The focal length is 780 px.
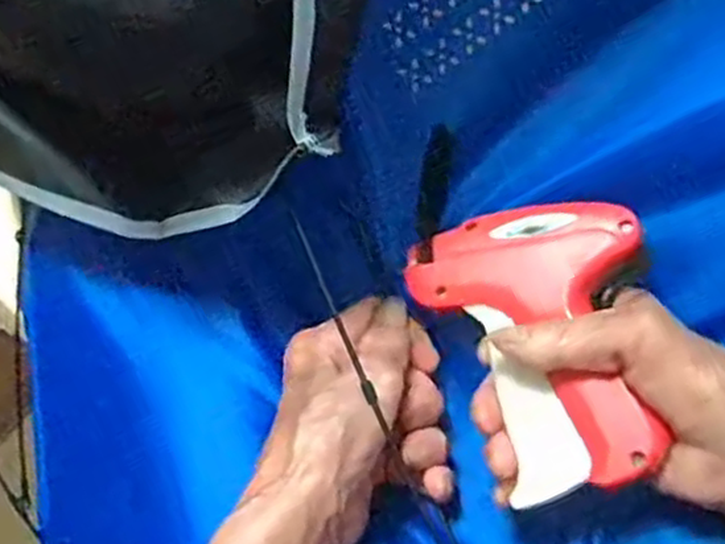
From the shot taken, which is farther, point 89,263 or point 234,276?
point 89,263

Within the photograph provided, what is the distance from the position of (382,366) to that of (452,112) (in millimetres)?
133

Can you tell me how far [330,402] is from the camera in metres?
0.298

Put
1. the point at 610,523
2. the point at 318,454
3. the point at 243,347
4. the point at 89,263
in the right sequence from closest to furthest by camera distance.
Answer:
1. the point at 318,454
2. the point at 610,523
3. the point at 243,347
4. the point at 89,263

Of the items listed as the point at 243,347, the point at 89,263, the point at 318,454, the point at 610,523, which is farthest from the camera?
the point at 89,263

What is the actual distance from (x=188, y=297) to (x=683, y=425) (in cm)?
22.7

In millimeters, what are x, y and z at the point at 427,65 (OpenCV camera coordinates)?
(31, -99, 372)

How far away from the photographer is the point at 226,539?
27.7 cm

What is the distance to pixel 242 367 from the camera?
36.6 cm

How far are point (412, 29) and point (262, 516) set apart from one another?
23.2cm

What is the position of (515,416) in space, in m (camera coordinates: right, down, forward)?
(0.061, 0.058, 0.308)

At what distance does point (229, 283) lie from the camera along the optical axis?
369 mm

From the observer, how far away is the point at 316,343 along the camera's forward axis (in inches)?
13.07

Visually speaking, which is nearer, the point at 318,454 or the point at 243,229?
the point at 318,454

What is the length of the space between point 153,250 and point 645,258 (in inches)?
9.01

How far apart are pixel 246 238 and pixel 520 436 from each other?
0.514 feet

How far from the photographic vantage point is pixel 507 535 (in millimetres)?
331

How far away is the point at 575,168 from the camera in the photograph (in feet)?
1.224

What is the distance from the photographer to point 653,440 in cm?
28.4

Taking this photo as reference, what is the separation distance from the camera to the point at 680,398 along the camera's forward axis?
0.274 metres

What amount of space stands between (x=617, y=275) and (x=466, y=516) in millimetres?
123

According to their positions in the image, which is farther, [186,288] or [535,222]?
[186,288]

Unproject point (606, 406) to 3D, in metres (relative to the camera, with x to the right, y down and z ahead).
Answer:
(0.093, 0.051, 0.291)
